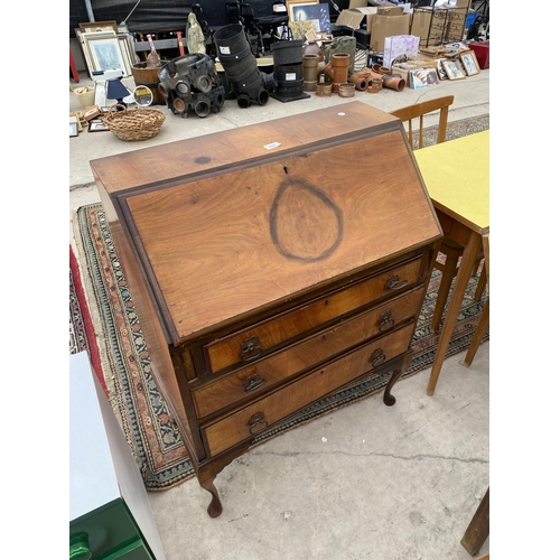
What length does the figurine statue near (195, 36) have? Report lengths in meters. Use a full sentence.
The estimate for the length of the figurine statue near (195, 36) is 0.32 metres.
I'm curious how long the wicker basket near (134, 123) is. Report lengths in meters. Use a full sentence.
At full length, the wicker basket near (134, 123) measures close to 0.37 metres.
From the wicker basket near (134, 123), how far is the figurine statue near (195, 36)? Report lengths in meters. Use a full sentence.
Going straight from the wicker basket near (134, 123) to the figurine statue near (195, 36) covers 1.61 metres.
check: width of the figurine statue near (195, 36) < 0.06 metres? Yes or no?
no
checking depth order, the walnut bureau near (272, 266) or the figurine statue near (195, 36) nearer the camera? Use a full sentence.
Between the walnut bureau near (272, 266) and the figurine statue near (195, 36), the one that comes first in depth is the walnut bureau.
